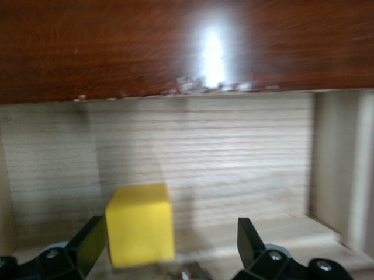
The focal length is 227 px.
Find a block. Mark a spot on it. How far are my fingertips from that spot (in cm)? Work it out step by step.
Where the fingertips would meet: at (173, 223), depth ≈ 16.4 cm
Block: at (140, 224), depth ≈ 16.4 cm
Forward = object depth − fingertip depth = 16.4 − 16.4 = 0.0 cm
Right of the fingertips ≈ -2.4 cm
Down from the fingertips ≈ 0.1 cm
Distance = √(forward² + right² + down²) = √(0.0² + (-2.4)² + 0.1²) = 2.4 cm
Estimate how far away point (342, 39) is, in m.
0.14
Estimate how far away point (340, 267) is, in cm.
9.6
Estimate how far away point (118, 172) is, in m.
0.21
